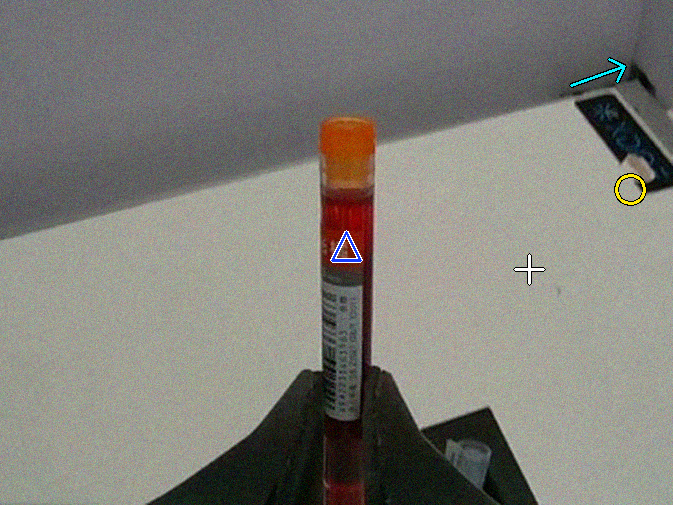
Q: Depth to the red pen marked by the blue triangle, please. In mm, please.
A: 126
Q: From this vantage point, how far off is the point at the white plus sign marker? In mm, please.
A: 454
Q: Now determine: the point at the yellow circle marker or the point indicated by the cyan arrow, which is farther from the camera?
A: point indicated by the cyan arrow
